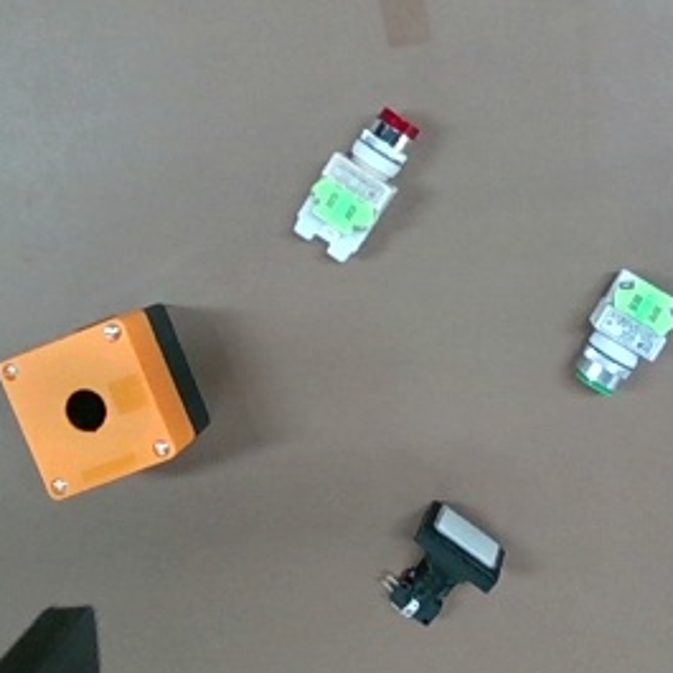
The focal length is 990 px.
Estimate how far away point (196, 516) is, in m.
0.56
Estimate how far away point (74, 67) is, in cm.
54.4
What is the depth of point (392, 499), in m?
0.56
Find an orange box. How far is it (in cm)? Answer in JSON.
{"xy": [107, 405], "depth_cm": 49.5}
